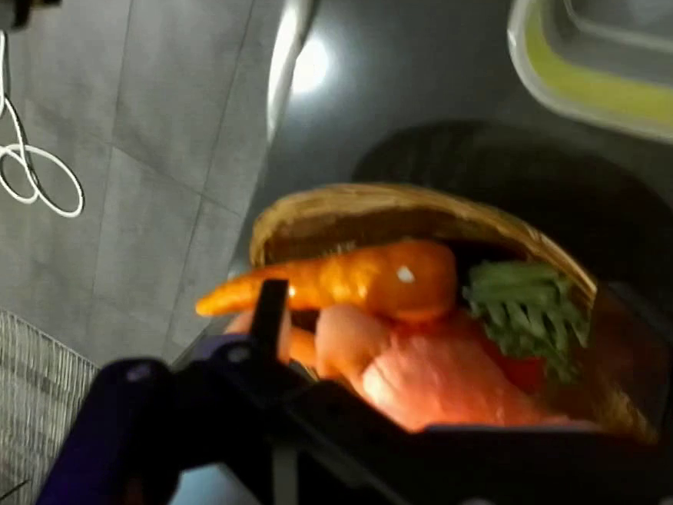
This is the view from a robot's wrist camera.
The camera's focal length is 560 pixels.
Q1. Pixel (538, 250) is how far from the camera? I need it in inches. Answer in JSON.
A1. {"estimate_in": 9.9}

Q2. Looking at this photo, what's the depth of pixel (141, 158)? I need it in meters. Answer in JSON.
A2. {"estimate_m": 1.552}

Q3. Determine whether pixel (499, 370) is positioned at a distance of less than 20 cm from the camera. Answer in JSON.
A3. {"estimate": false}

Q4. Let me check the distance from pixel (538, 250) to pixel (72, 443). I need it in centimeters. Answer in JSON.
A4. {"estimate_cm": 21.0}

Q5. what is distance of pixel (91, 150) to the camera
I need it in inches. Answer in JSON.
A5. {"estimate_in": 63.2}

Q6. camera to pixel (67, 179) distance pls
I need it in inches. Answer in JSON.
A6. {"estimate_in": 66.9}

